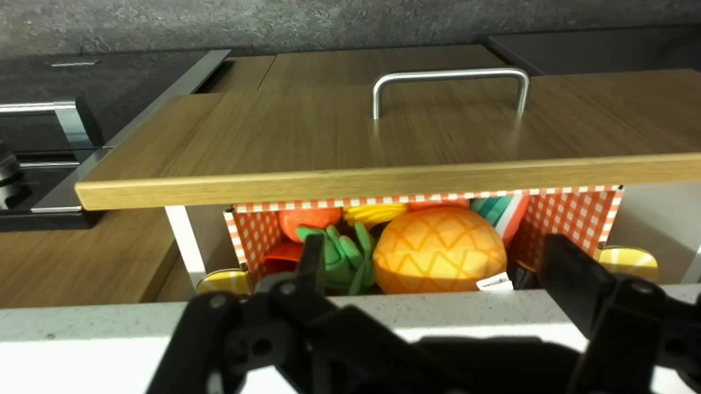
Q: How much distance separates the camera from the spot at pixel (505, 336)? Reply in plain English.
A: The depth of the spot at pixel (505, 336) is 22.7 cm.
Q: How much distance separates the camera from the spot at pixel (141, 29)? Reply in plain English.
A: The depth of the spot at pixel (141, 29) is 95.2 cm.
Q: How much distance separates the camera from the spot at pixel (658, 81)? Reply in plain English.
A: The depth of the spot at pixel (658, 81) is 31.7 cm.
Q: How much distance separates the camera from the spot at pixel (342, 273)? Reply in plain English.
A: The depth of the spot at pixel (342, 273) is 29.6 cm.
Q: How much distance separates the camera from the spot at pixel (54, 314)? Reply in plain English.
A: The depth of the spot at pixel (54, 314) is 24.1 cm.
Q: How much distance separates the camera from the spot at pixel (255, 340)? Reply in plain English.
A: The depth of the spot at pixel (255, 340) is 11.3 cm.
